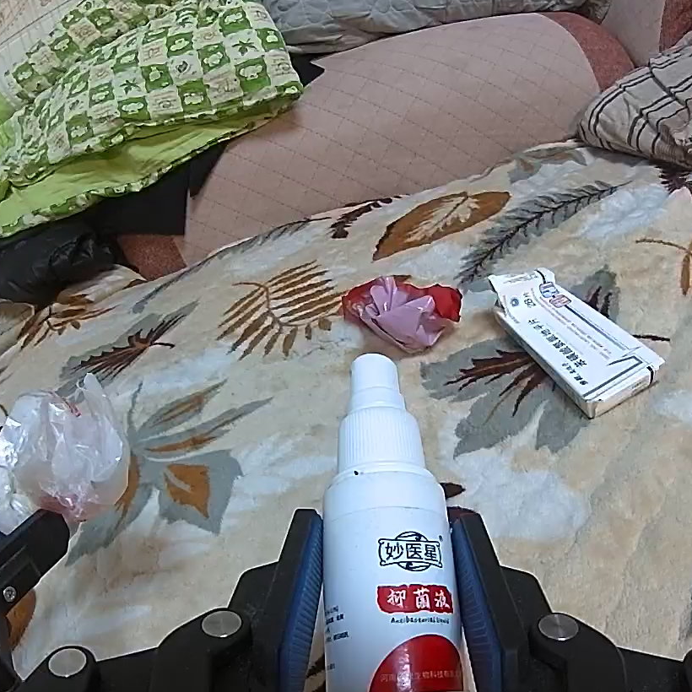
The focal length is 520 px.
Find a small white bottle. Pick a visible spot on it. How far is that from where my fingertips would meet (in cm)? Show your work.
Where the fingertips would meet: pixel (388, 535), depth ~ 12.9 cm
Small white bottle: pixel (390, 591), depth ~ 9.6 cm
Ahead = object depth - fingertip depth = 9.6 - 12.9 = -3.3 cm
Right of the fingertips ~ 0.0 cm
Down from the fingertips ~ 0.2 cm
Distance = sqrt(ahead**2 + right**2 + down**2) = sqrt((-3.3)**2 + 0.0**2 + 0.2**2) = 3.3 cm
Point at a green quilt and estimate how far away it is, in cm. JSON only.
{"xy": [170, 57], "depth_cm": 52.3}
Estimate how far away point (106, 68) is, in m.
0.521
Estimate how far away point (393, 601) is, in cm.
9.5
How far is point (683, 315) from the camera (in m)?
0.286
